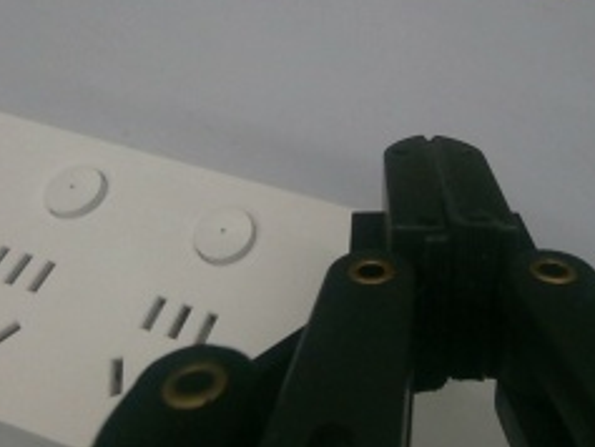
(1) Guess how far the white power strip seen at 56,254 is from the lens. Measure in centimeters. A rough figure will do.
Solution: Roughly 13 centimeters.
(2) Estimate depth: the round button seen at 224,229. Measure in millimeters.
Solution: Roughly 132 millimeters.
